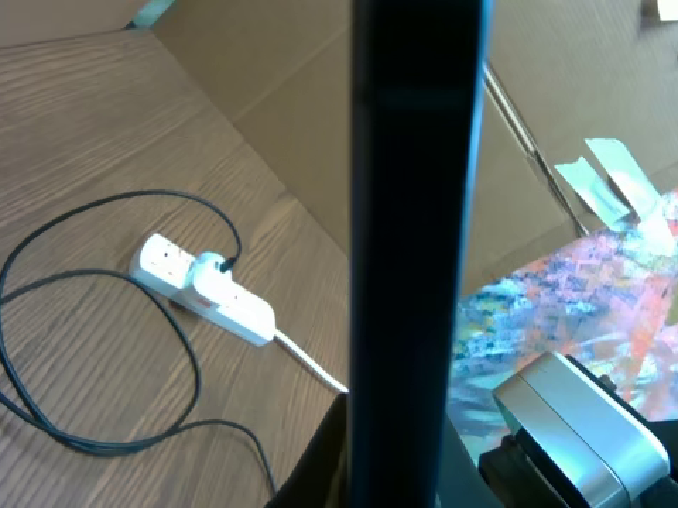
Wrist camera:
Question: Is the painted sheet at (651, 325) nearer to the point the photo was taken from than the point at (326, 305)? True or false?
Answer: false

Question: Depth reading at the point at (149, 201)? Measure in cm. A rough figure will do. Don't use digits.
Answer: sixty-two centimetres

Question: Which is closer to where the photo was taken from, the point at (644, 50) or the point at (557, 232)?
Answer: the point at (644, 50)

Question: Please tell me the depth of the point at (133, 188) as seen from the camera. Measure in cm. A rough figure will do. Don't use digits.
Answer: sixty-one centimetres

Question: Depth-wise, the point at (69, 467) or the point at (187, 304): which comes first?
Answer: the point at (69, 467)

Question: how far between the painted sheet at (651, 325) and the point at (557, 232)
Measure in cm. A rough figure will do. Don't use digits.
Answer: thirty-eight centimetres

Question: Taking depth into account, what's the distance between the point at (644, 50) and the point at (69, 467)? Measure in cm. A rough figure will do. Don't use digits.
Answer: ninety-seven centimetres

